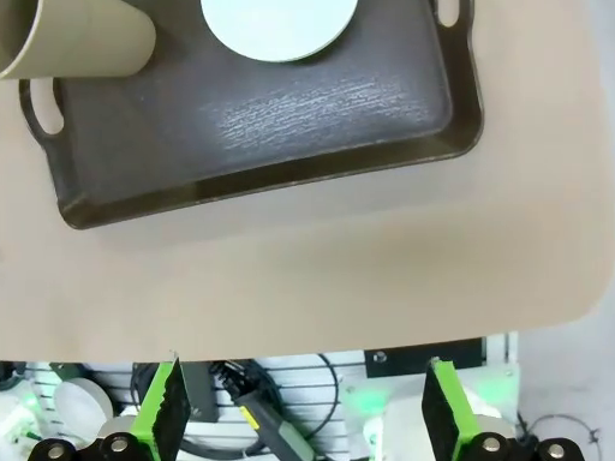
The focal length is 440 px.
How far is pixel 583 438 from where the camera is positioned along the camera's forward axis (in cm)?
129.4

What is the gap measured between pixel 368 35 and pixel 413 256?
18.6 cm

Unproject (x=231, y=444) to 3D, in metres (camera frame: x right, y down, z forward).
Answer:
(-0.119, 0.337, 0.625)

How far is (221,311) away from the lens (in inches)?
15.94

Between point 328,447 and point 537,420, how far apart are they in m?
1.126

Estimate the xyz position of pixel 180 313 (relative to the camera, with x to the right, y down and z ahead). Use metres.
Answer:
(-0.125, 0.082, 0.414)

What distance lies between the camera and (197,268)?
15.72 inches

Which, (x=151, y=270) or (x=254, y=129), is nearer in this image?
(x=254, y=129)

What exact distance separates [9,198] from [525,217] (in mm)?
539

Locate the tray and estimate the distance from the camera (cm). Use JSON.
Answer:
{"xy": [272, 132], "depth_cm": 35.4}

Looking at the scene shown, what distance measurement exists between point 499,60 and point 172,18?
280 millimetres

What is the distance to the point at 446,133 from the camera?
32.9cm

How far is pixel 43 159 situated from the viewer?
40.5cm

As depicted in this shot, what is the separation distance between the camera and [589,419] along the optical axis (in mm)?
1273

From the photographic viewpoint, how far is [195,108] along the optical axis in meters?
0.361

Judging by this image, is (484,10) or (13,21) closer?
(13,21)

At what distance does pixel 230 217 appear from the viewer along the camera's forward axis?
38.2cm
